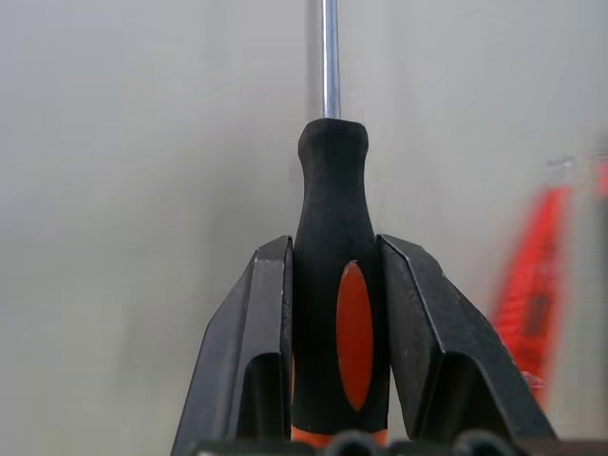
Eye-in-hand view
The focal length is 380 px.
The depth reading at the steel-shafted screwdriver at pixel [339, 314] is 3 in.
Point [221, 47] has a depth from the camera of 5 in.
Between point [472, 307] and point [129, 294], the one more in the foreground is point [472, 307].
